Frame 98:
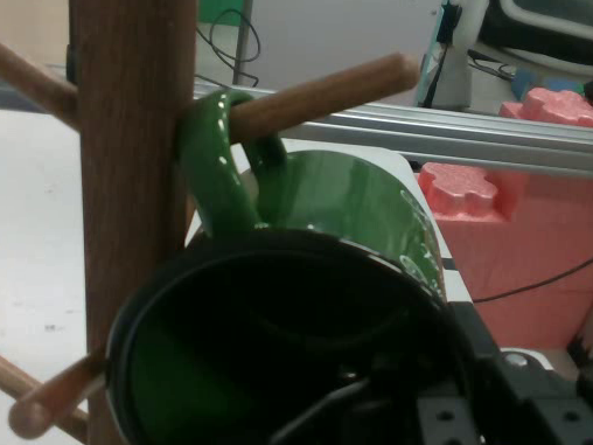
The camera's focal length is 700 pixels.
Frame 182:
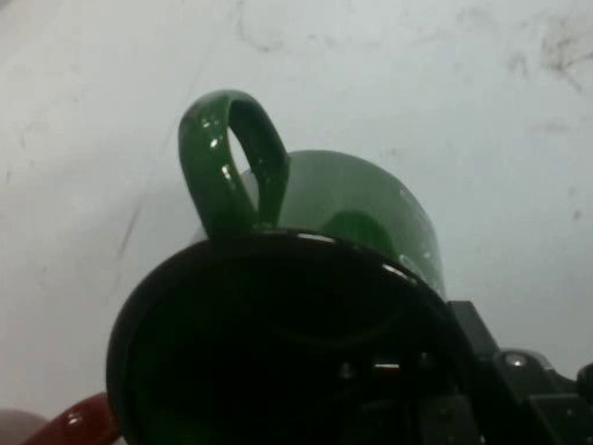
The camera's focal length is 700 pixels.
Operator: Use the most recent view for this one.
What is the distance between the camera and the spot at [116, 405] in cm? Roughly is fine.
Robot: 16 centimeters.
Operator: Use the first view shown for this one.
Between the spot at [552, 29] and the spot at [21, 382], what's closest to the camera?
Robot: The spot at [21, 382].
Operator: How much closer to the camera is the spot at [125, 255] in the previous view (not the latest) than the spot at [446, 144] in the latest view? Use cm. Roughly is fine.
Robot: 14 centimeters.
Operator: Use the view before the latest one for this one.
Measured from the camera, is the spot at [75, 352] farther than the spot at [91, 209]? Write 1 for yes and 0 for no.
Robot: 1
